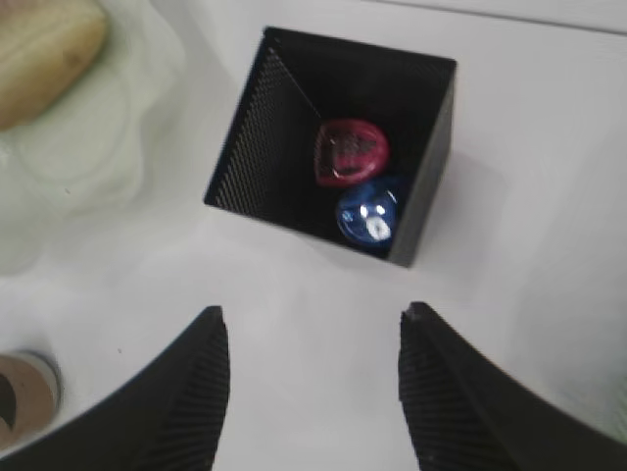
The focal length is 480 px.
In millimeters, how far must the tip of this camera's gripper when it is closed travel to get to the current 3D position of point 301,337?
152

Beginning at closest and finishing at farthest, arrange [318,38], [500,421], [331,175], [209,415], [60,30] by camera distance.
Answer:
[500,421], [209,415], [318,38], [331,175], [60,30]

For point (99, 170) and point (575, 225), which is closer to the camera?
point (575, 225)

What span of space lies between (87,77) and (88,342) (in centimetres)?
17.4

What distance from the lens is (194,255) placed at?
29.1 centimetres

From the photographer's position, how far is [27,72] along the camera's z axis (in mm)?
286

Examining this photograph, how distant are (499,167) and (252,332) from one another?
6.40 inches

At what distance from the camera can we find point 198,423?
93 mm

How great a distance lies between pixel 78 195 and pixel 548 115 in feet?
0.934

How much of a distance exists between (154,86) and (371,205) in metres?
0.171

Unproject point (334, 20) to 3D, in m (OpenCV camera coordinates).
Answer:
(0.011, -0.118, 0.290)

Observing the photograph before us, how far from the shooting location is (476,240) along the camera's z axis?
250 mm

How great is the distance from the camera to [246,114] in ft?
0.597

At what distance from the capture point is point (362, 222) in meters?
0.229

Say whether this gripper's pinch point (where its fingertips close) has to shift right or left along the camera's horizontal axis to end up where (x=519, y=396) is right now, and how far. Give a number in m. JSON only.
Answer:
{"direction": "right", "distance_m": 0.034}

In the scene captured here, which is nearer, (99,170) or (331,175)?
(331,175)

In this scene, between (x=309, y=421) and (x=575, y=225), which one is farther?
(x=309, y=421)

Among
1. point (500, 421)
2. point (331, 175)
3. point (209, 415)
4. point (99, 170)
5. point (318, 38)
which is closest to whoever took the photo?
point (500, 421)

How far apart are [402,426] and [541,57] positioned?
0.673 feet

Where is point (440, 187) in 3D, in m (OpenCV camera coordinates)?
(0.067, -0.016, 0.259)

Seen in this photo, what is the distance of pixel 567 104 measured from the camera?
248 millimetres

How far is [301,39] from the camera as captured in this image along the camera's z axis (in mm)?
176

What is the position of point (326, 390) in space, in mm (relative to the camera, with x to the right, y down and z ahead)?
(6, 93, 260)

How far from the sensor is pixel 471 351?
0.093m

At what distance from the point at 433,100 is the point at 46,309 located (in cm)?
27.4

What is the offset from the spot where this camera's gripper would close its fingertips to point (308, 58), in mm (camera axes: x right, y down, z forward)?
(-2, -87, 67)

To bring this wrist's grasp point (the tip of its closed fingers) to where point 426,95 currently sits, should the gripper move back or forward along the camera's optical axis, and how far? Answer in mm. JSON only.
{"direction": "forward", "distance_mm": 64}
